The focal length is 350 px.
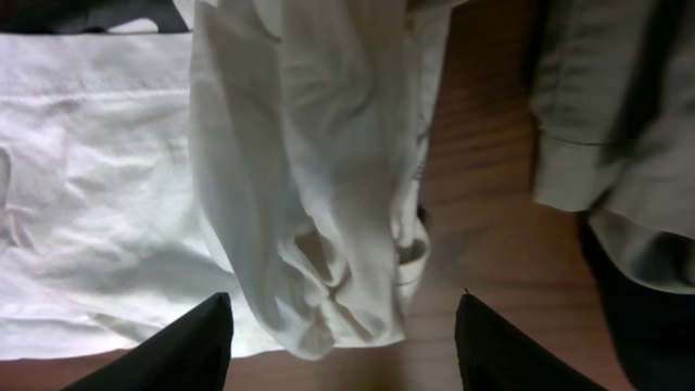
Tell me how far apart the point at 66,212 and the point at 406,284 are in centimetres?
15.0

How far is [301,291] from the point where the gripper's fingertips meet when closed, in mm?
16

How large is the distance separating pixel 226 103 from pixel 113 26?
0.214 ft

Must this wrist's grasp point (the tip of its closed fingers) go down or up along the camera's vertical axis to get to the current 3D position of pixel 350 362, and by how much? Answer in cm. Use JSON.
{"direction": "down", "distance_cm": 6.8}

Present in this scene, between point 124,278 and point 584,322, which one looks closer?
point 124,278

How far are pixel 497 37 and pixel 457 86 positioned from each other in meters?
0.022

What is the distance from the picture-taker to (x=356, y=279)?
10.1 cm

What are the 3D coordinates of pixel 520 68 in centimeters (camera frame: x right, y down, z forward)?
(6.9, -4.8, 13.6)

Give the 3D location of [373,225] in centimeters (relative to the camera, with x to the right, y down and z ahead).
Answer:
(0.8, 0.9, 9.7)

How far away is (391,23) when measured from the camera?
106 millimetres

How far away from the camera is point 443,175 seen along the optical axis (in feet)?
0.516

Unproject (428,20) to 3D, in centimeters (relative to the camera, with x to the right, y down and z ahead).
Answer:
(3.0, -6.1, 12.3)

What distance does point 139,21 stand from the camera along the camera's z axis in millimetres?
125

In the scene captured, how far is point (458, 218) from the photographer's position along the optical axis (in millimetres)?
167

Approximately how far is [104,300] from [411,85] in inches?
5.92

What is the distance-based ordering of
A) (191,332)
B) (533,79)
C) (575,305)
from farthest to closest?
(575,305) > (533,79) > (191,332)

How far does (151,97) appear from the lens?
0.132 m

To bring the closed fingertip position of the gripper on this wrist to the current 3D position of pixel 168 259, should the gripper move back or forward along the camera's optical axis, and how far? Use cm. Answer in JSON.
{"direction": "forward", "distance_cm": 5.0}

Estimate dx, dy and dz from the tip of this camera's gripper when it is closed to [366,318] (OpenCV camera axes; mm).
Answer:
(7, 4, 14)

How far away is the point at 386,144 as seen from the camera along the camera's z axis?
10.5 cm

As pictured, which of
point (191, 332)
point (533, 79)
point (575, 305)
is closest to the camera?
point (191, 332)

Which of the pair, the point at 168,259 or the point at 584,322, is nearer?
the point at 168,259

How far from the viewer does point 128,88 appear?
0.131 metres

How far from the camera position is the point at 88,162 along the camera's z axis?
0.137 meters

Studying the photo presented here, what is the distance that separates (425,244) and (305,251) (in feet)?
0.253
